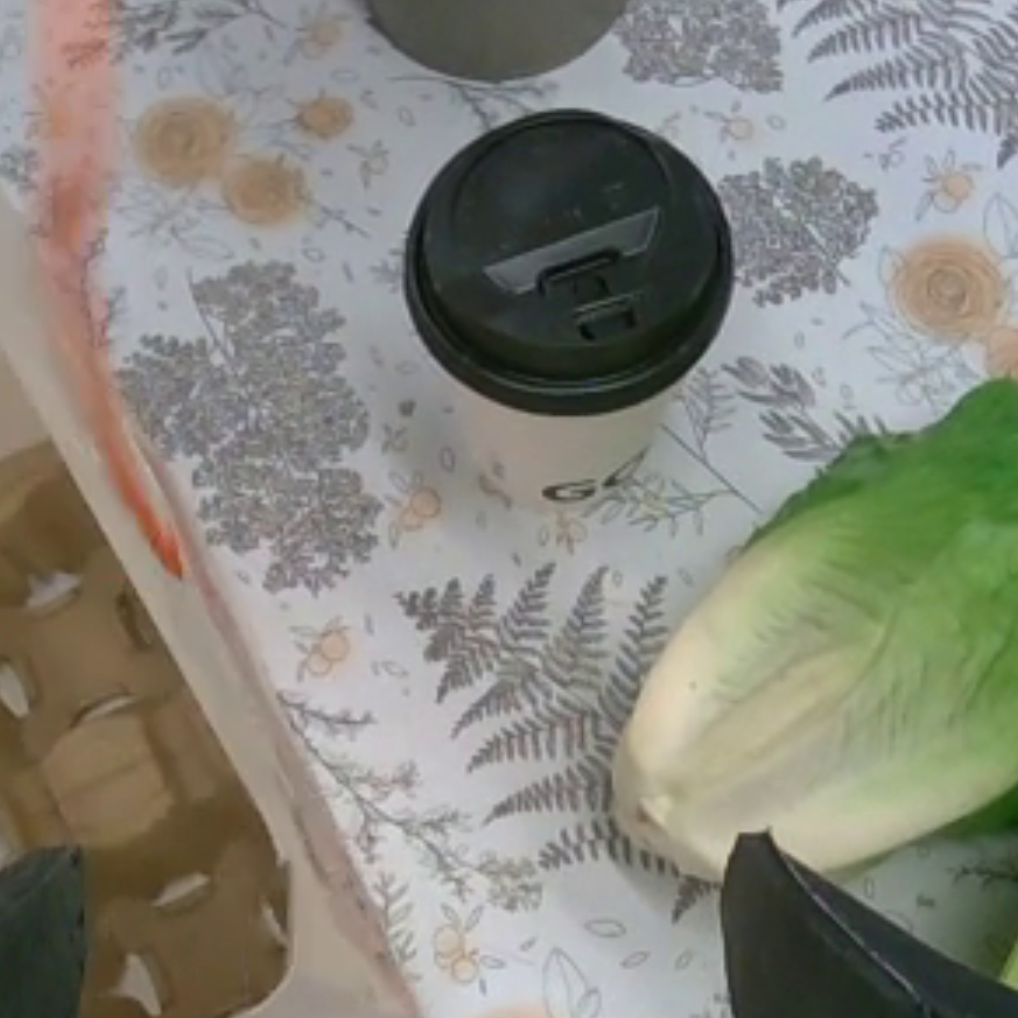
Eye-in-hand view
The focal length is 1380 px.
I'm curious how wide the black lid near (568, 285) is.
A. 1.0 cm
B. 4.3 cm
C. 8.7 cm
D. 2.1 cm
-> C. 8.7 cm
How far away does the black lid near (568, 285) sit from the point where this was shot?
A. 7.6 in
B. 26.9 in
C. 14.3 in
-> C. 14.3 in
